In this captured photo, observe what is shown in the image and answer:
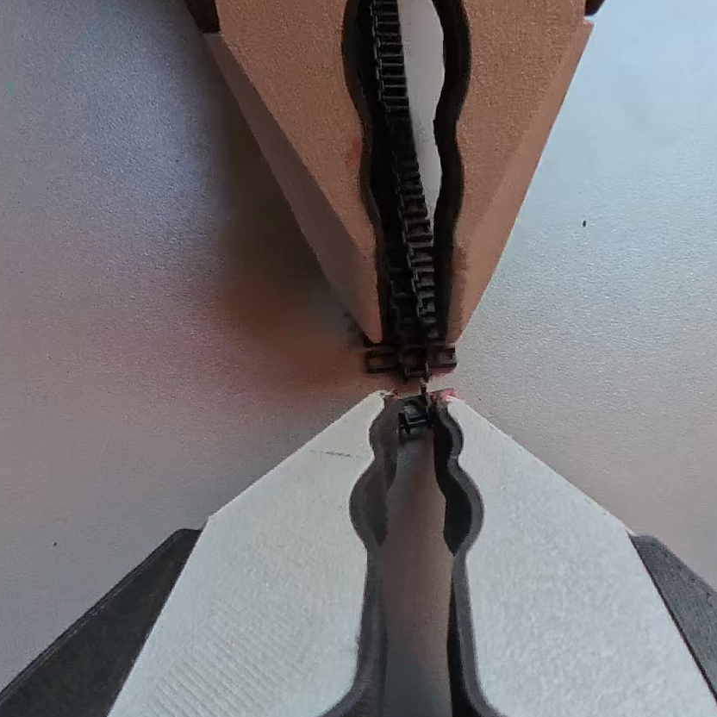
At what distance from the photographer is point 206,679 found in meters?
0.071

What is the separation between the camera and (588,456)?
6.06 inches

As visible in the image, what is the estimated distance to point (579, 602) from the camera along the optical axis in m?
0.079

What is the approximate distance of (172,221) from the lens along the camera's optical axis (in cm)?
17.3

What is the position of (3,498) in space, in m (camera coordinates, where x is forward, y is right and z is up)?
(0.146, -0.071, -0.031)

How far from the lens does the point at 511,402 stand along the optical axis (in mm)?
159

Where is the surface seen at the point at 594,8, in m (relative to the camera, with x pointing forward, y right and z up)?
(0.126, 0.041, 0.058)

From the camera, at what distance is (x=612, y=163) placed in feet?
0.610

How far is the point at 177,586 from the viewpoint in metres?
0.085

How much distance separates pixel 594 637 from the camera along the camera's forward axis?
73 millimetres

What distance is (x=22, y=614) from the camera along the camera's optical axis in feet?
0.448

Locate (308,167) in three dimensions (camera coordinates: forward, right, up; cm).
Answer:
(13.4, -0.8, 3.2)
